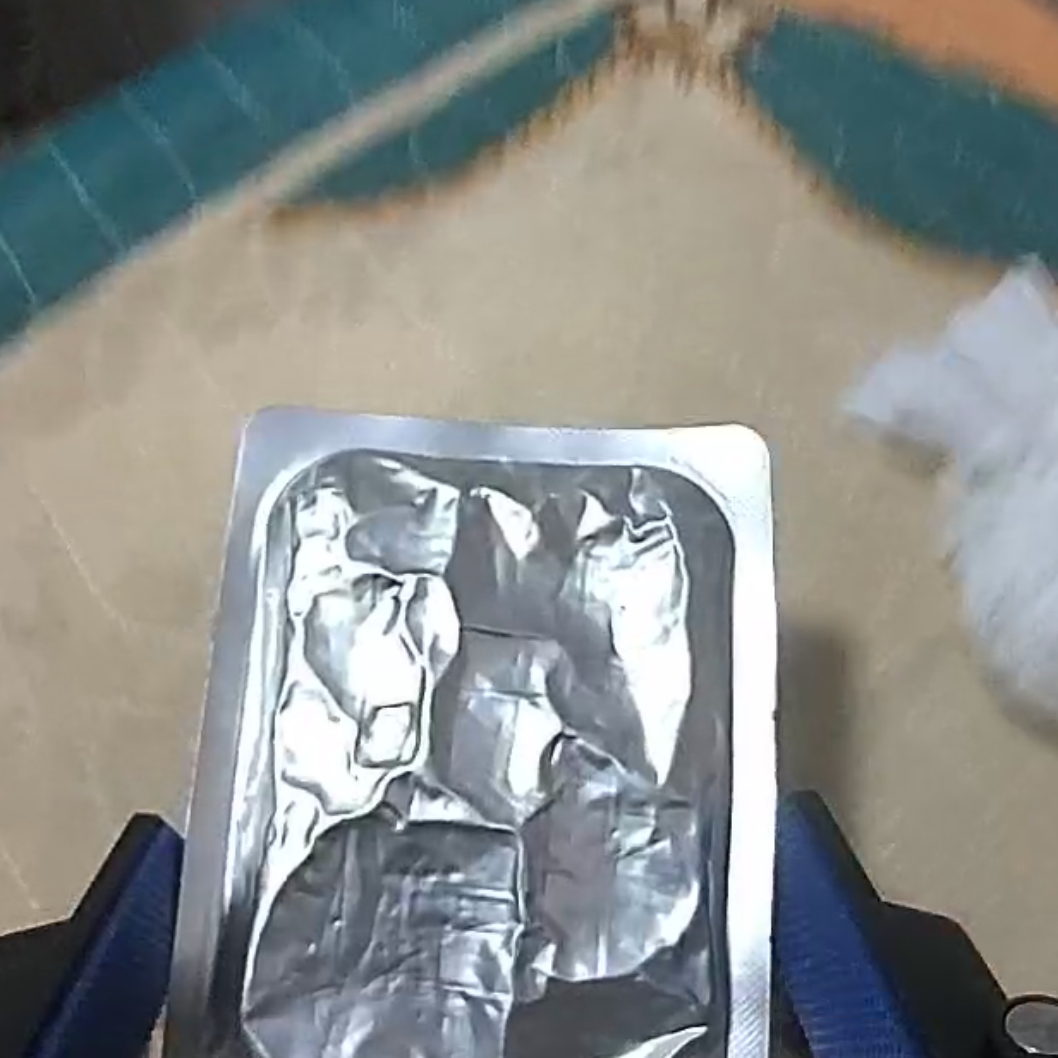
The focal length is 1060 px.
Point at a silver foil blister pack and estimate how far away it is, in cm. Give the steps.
Position in the image: (483, 777)
Edge pixels: (192, 798), (774, 823)
Span in pixels = sqrt((774 - 192)**2 + (823 - 798)**2) = 583 px
Real span ~ 6.5 cm
Depth = focal length * real span / span in pixels = 1060 * 6.5 / 583 = 11.8 cm
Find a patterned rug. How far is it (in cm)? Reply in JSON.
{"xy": [674, 134], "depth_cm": 19.9}
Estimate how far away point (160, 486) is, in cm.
17.7
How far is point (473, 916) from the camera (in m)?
0.107
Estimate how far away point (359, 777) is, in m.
0.113
